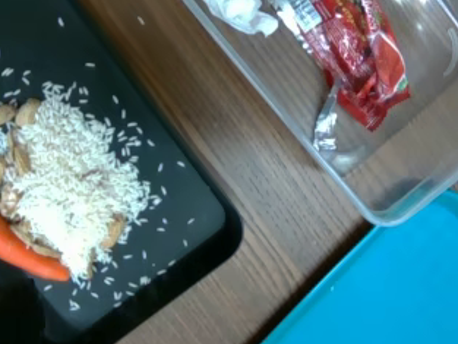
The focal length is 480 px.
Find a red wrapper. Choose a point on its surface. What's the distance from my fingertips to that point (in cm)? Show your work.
Where the fingertips would meet: pixel (266, 304), depth ≈ 9.5 cm
Red wrapper: pixel (328, 8), depth ≈ 34.7 cm
Forward = object depth − fingertip depth = 34.7 − 9.5 = 25.2 cm
Right of the fingertips ≈ 4.3 cm
Down from the fingertips ≈ -12.7 cm
Straight-line distance = √(forward² + right² + down²) = √(25.2² + 4.3² + (-12.7)²) = 28.5 cm
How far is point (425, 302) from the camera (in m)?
0.403
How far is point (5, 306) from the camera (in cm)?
8.2
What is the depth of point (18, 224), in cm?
33.1
